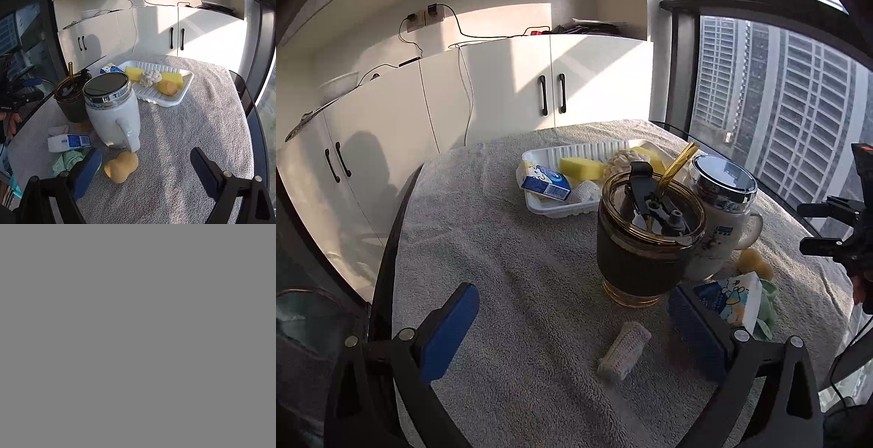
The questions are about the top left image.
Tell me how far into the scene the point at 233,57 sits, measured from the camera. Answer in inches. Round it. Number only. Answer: 19
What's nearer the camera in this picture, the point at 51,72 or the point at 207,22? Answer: point at 207,22
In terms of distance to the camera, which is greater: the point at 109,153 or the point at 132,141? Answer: point at 109,153
